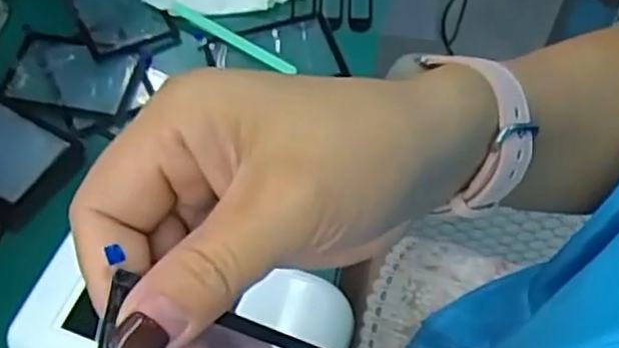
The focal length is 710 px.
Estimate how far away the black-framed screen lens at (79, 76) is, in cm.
44.4
